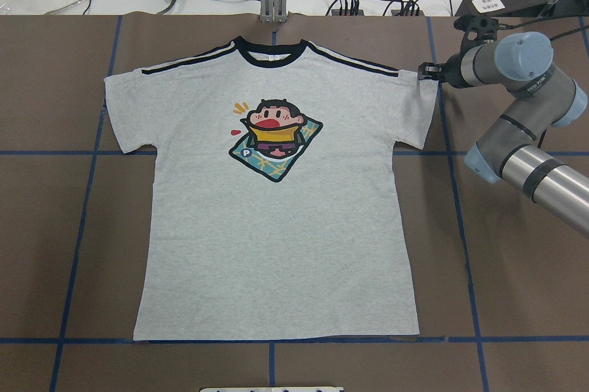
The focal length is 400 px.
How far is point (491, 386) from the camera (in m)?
0.734
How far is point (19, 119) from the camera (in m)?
0.922
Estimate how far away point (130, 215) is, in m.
0.843
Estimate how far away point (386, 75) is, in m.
0.968
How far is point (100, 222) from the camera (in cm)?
82.9
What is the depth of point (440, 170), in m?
0.889
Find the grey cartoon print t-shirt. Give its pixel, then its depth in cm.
(275, 211), 84.5 cm
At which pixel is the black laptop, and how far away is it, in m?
(466, 7), 1.127 m
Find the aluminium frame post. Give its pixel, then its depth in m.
(272, 9), 0.997 m
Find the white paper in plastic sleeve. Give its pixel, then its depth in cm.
(7, 5), 116.2 cm
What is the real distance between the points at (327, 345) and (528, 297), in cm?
41.5
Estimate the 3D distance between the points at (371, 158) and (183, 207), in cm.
42.7
